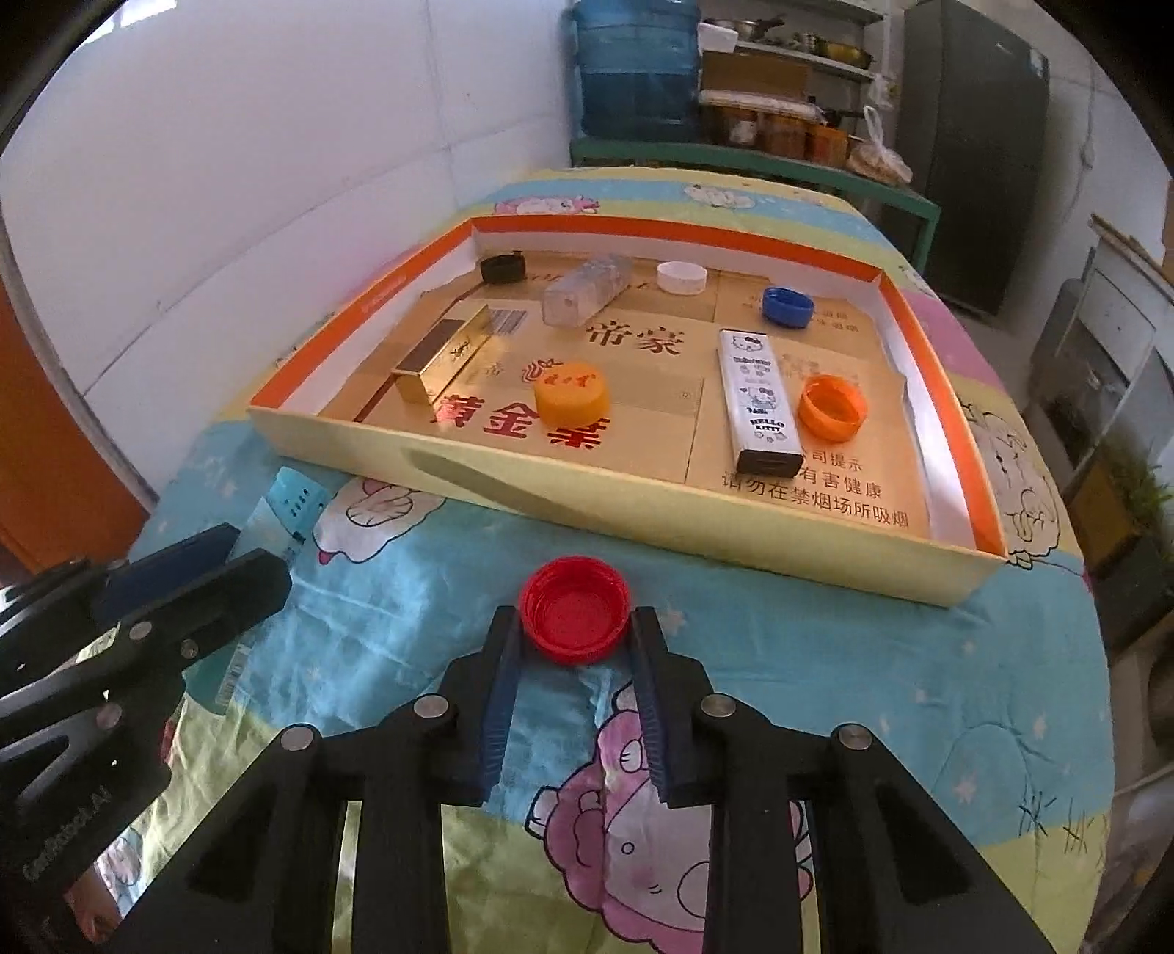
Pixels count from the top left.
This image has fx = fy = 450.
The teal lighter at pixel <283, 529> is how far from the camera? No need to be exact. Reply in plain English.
0.12 m, roughly.

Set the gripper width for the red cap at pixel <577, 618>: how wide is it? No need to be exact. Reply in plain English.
It's about 0.03 m across.

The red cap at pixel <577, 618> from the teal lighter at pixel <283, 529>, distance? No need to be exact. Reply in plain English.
roughly 0.09 m

